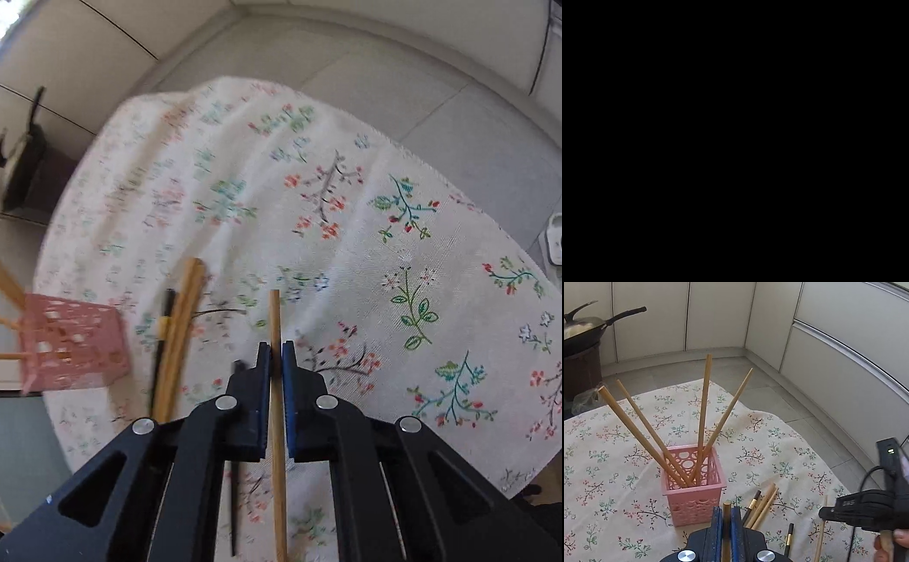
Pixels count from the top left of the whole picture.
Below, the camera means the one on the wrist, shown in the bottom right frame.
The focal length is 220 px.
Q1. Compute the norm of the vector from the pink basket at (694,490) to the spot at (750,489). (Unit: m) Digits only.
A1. 0.151

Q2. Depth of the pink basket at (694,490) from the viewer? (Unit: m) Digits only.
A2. 0.245

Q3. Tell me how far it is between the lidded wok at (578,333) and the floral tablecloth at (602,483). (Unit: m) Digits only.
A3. 0.668

